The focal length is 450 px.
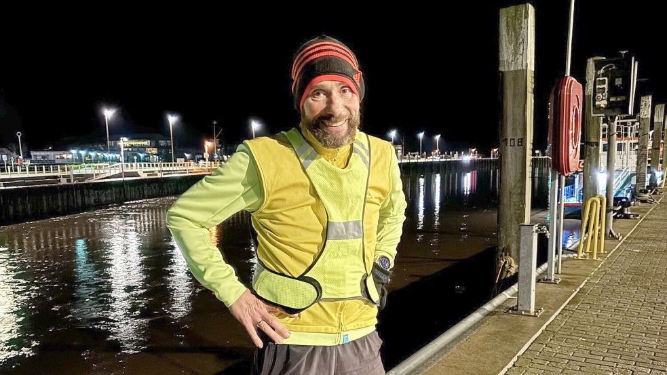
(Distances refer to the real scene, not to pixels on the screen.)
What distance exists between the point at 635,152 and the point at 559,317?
84.7 feet

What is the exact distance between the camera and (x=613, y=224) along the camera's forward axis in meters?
12.1

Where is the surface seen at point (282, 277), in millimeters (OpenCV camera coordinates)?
(-202, 356, 1787)

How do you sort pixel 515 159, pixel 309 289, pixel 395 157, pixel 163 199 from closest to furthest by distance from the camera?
1. pixel 309 289
2. pixel 395 157
3. pixel 515 159
4. pixel 163 199

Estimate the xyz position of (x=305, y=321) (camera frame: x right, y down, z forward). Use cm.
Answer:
(-11, 54, 182)

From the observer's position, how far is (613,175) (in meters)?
10.3

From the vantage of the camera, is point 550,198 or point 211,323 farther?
point 211,323

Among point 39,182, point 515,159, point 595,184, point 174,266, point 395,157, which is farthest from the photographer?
point 39,182

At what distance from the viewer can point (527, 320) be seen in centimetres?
516

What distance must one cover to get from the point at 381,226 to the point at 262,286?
68 cm

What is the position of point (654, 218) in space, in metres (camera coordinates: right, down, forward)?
(9.44, 0.90, 13.23)

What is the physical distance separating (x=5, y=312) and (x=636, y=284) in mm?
11239

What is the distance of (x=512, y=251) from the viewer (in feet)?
22.1

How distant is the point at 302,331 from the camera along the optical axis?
6.00 ft

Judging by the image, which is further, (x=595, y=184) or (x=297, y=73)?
(x=595, y=184)

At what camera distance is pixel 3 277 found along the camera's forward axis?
456 inches

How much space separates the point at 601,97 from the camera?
824 cm

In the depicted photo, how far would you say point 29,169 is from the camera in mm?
43000

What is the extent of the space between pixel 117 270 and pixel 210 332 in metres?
5.81

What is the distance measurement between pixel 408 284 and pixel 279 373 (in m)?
9.18

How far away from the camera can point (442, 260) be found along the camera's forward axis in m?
13.0

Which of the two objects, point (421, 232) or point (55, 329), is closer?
point (55, 329)

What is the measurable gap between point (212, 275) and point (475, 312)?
431 cm
